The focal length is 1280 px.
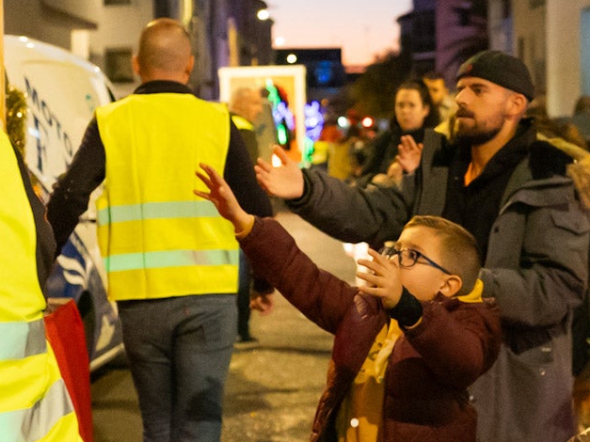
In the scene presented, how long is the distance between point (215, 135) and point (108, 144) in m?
0.43

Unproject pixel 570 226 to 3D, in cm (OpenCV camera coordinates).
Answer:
(98, 2, 450)

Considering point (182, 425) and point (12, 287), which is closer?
point (12, 287)

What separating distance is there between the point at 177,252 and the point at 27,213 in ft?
8.59

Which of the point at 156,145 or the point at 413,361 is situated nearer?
the point at 413,361

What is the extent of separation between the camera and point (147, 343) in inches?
204

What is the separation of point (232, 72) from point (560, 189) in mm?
17686

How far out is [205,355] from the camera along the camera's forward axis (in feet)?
16.9

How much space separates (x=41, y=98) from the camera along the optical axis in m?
8.00

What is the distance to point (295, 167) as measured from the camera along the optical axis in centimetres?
436

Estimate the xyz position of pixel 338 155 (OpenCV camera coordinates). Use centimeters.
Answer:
(63, -95, 1856)

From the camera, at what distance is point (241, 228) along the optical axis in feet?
11.5

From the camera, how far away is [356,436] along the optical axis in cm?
352

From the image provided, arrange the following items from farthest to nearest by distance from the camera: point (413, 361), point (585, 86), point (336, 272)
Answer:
point (585, 86)
point (336, 272)
point (413, 361)

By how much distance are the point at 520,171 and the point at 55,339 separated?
6.14 ft

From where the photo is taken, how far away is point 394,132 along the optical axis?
8.81 meters

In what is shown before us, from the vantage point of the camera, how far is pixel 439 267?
3.49 metres

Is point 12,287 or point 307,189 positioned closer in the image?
point 12,287

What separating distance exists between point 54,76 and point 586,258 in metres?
4.62

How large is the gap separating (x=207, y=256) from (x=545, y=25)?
116ft

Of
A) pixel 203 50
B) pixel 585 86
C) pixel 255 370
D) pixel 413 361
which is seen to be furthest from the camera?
pixel 203 50

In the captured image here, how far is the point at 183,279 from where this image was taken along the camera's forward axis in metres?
5.14

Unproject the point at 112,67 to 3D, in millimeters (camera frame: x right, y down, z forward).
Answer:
(-7083, -5982, 50687)
